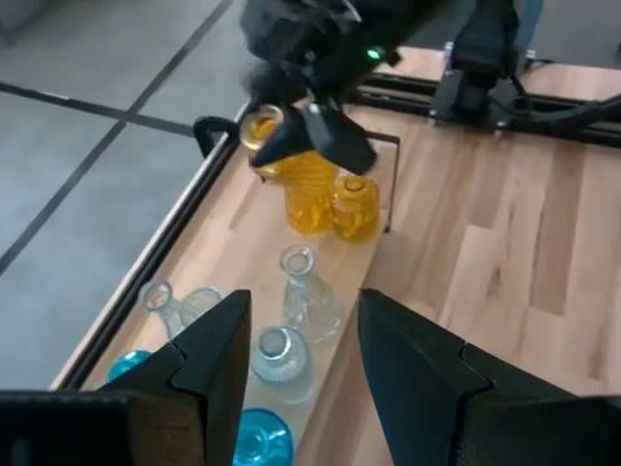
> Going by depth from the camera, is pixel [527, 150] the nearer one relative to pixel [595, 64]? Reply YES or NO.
YES
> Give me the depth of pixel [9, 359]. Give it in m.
1.47
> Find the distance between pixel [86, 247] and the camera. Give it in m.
1.74
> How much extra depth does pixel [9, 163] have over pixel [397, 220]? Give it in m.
1.46
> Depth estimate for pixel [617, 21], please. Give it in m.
2.12
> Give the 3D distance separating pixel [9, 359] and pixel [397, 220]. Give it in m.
1.60
